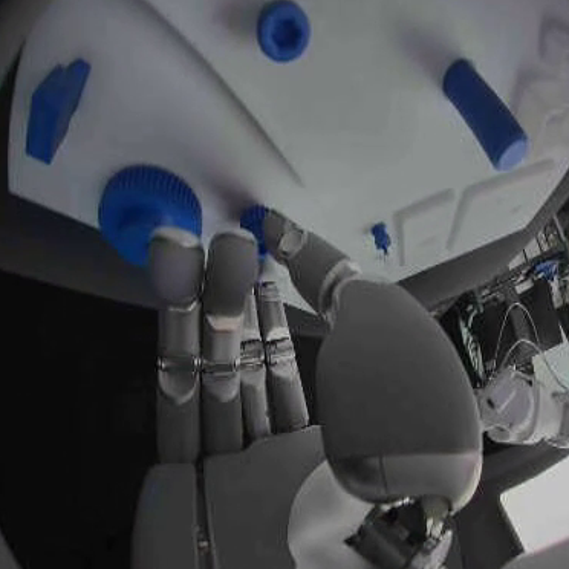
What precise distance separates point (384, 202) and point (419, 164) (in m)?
0.036

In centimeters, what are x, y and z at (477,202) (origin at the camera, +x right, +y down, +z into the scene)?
(16.5, -6.3, 12.5)

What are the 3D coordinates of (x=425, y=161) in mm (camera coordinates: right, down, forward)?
(86, -65, 102)

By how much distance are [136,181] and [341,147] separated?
0.331 ft

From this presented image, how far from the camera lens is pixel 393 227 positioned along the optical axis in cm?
16.6

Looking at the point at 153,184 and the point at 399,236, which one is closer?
the point at 153,184

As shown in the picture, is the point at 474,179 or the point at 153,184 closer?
the point at 153,184

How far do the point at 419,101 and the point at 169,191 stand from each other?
124mm

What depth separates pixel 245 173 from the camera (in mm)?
104

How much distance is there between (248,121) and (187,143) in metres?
0.029

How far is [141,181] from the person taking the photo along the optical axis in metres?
0.082

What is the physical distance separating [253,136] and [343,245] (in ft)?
0.386

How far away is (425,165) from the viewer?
106mm

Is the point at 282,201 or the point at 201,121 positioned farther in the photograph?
the point at 282,201

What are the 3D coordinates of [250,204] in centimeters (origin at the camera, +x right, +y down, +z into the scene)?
(-2.1, -4.0, 12.4)

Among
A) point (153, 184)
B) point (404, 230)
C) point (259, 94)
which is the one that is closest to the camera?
point (259, 94)

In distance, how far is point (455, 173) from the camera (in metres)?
0.110

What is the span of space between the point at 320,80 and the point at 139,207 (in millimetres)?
93

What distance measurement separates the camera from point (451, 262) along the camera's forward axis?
27.1cm

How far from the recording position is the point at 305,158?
9.8 centimetres

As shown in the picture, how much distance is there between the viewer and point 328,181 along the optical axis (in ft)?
0.378

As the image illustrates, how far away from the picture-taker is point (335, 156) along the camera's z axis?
10.1cm

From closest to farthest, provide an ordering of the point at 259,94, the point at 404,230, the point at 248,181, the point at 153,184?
the point at 259,94, the point at 153,184, the point at 248,181, the point at 404,230
